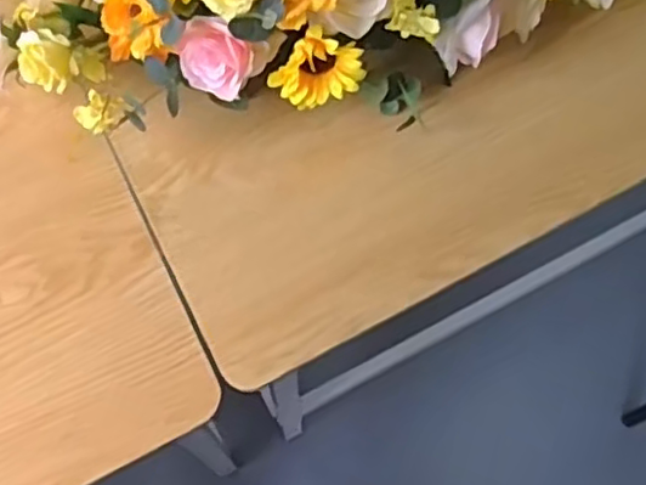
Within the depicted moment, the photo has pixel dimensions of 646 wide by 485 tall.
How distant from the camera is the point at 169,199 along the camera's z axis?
710mm

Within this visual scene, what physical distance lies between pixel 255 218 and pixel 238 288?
6.9 centimetres

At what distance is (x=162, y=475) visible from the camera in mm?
1274

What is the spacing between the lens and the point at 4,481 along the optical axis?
2.037 ft

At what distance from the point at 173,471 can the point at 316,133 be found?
757 millimetres

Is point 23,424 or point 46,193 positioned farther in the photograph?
point 46,193

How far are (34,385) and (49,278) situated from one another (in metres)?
0.092

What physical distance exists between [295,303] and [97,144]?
24.0cm

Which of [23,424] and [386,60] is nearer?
[23,424]

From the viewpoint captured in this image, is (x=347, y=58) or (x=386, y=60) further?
(x=386, y=60)

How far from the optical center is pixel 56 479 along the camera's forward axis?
62.6cm

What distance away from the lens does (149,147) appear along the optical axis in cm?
72.0

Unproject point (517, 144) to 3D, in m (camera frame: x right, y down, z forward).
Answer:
(0.184, -0.095, 0.736)

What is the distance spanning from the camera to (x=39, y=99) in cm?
73.7

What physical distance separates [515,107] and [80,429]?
1.614 feet

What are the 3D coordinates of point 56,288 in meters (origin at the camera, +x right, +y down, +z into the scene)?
(-0.237, 0.040, 0.675)

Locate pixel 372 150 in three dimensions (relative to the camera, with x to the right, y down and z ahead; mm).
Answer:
(46, -89, 728)

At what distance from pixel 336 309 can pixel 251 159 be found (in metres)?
0.164

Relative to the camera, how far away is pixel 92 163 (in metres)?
0.708

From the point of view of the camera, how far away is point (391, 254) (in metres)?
0.698

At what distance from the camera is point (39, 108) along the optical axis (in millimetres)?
731
